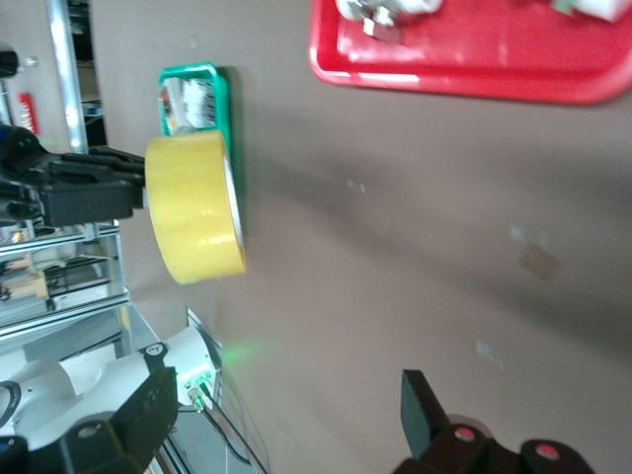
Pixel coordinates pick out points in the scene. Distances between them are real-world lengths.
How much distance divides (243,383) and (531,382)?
646mm

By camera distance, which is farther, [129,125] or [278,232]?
[129,125]

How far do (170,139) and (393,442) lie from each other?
0.483m

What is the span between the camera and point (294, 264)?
61.9cm

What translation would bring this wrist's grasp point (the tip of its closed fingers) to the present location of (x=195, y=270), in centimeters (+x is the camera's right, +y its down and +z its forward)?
(-7.7, -3.7, 10.8)

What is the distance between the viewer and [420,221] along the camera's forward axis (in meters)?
0.424

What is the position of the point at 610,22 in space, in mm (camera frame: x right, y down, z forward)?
(202, -149, 262)

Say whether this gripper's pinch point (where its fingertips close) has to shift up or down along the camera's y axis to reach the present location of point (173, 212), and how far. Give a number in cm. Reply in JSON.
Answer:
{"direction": "up", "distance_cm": 7.6}

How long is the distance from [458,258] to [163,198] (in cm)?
29.2

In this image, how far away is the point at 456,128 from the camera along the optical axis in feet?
1.220

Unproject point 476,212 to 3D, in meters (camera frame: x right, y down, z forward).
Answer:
(0.155, -0.025, 0.373)

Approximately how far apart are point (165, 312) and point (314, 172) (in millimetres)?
866

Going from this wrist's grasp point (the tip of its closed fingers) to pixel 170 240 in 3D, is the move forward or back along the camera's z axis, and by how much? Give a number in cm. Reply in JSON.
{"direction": "forward", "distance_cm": 8.9}

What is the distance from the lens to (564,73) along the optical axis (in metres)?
0.285

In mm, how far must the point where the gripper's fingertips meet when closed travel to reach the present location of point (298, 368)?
536

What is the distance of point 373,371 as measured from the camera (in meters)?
0.527

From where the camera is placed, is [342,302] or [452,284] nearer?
[452,284]

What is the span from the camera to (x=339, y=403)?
60.1cm

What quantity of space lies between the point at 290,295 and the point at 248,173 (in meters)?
0.226

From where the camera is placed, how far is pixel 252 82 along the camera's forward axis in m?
0.610

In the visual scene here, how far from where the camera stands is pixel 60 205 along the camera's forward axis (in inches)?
10.36

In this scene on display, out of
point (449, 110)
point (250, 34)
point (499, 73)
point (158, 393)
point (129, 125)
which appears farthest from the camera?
point (129, 125)

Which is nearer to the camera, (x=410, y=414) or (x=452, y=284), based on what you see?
(x=410, y=414)

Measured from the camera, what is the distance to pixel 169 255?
0.847 feet

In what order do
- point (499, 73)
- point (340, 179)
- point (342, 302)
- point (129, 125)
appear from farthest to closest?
point (129, 125) → point (342, 302) → point (340, 179) → point (499, 73)

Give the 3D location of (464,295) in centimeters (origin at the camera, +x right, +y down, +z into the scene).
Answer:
(15.4, 6.0, 40.1)

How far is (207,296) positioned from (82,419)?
0.340 meters
